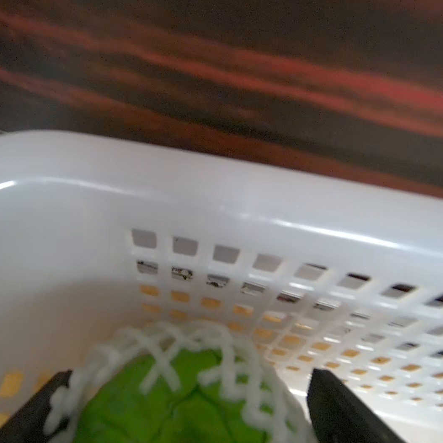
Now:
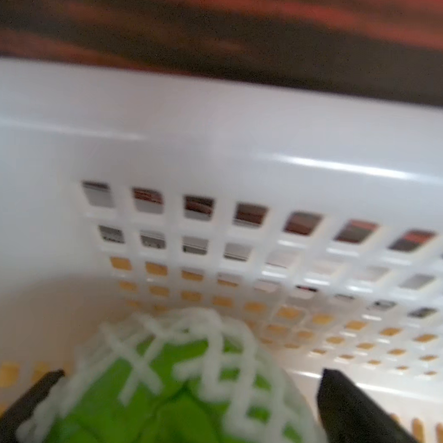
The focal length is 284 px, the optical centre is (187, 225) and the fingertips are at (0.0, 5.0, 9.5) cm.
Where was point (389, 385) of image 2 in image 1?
[379, 408]
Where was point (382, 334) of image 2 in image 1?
[374, 362]
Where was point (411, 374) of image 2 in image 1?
[399, 398]
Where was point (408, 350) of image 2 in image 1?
[396, 377]
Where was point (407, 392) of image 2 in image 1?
[395, 415]
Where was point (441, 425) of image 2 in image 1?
out of view
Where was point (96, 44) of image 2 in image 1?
[131, 99]
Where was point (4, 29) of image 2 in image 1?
[50, 81]
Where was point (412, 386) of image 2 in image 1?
[400, 410]
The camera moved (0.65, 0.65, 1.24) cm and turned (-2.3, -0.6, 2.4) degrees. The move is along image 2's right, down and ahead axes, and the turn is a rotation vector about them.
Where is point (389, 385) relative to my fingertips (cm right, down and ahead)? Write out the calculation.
Match in image 1: (379, 408)
Lens distortion: small
With the camera's turn undone = (379, 408) rotated by (2.3, 0.6, -2.4) degrees = (386, 385)
Parallax in x = 386 - 389 = -3 px, too small to triangulate
Depth ~ 11.8 cm
Right of the camera ~ 8.4 cm
Down from the camera ~ 6.2 cm
Offset = (right, down, depth) - fingertips = (8.4, 6.2, 11.8) - (0.0, 5.0, 9.5) = (8.4, 1.2, 2.3) cm
Between the fingers? no
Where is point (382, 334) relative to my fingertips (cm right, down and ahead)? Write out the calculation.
Match in image 1: (374, 362)
Lens distortion: small
With the camera's turn undone = (374, 362) rotated by (2.3, 0.6, -2.4) degrees = (380, 341)
Parallax in y = 341 - 334 = 7 px, too small to triangulate
Depth ~ 9.0 cm
Right of the camera ~ 6.2 cm
Down from the camera ~ 3.3 cm
Offset = (right, down, depth) - fingertips = (6.2, 3.3, 9.0) - (0.0, 5.0, 9.5) = (6.2, -1.7, -0.5) cm
Between the fingers? no
